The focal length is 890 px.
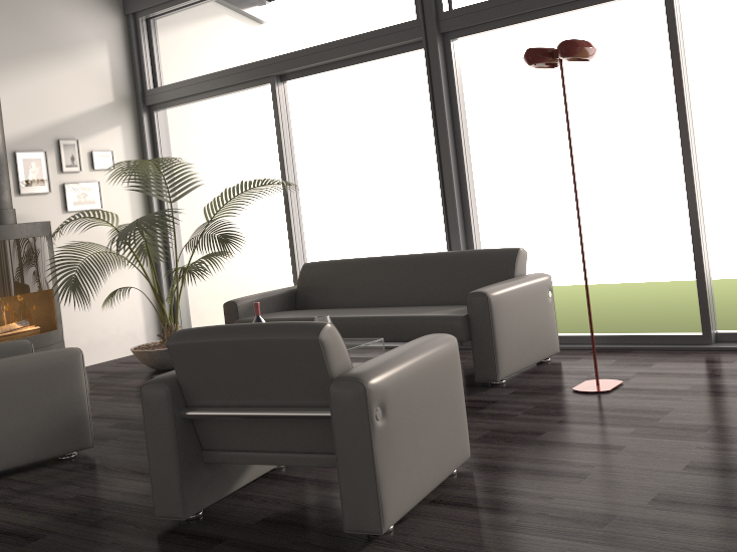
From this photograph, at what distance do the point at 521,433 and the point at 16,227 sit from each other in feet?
13.3

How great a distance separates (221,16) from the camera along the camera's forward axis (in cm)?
898

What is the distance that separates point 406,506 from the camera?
304 centimetres

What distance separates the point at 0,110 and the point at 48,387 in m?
2.83

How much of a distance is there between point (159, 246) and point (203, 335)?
490 centimetres

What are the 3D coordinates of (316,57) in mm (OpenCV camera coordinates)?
(-401, -1691, 6785)

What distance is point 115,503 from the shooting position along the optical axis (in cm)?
366

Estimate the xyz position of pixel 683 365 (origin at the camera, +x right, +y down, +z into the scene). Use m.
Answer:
(1.74, 0.49, 4.98)

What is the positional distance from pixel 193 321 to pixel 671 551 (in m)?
6.46

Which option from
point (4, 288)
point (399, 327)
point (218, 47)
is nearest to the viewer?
point (399, 327)

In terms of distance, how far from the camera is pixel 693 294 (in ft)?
25.3

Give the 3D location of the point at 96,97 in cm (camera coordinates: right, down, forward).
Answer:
(-240, -157, 773)

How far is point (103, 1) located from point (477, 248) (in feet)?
13.7

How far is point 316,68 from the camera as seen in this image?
22.8 ft

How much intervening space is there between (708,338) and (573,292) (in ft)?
11.2

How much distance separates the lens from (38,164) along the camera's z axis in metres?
7.24

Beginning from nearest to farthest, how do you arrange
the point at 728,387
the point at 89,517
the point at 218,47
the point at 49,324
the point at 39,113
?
1. the point at 89,517
2. the point at 728,387
3. the point at 49,324
4. the point at 39,113
5. the point at 218,47

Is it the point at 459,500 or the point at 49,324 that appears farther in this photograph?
the point at 49,324

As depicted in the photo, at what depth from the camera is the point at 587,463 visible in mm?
3482

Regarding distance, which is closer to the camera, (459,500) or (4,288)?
(459,500)

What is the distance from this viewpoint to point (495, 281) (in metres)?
5.56

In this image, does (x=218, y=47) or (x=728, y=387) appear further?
(x=218, y=47)

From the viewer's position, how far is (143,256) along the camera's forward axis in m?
7.84
